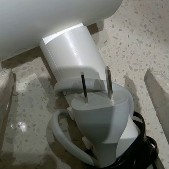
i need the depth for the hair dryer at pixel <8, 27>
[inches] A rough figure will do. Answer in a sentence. The hair dryer at pixel <8, 27> lies at roughly 4 in from the camera.
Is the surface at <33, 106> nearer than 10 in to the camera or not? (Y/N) Y
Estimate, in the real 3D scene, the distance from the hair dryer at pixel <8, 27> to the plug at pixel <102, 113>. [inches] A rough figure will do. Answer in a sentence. As the crow flies, the hair dryer at pixel <8, 27> to the plug at pixel <102, 113> is 3 in.
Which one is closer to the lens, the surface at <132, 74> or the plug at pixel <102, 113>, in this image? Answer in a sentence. From the camera's viewpoint, the closer of the surface at <132, 74> and the plug at pixel <102, 113> is the plug at pixel <102, 113>.
